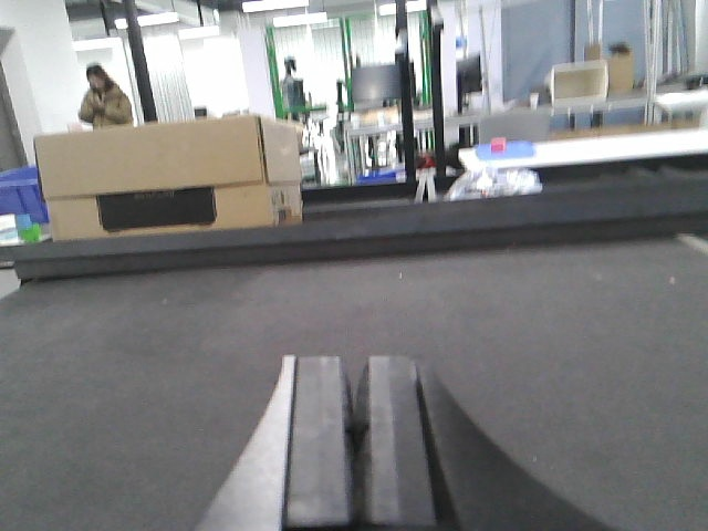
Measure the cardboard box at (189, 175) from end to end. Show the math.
True size: about 51.5 cm
Opposite edges: (42, 188), (299, 167)
Apparent size = sqrt((299 - 42)^2 + (188 - 167)^2) = 258 px
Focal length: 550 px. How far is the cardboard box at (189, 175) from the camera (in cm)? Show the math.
Distance from the camera = focal length * true size / apparent size = 550 * 51.5 / 258 = 109.8 cm
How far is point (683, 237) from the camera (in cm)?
93.9
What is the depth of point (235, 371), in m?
0.667
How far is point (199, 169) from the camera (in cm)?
105.9
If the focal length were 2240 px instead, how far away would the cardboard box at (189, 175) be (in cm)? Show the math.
Distance from the camera = focal length * true size / apparent size = 2240 * 51.5 / 258 = 447.1 cm
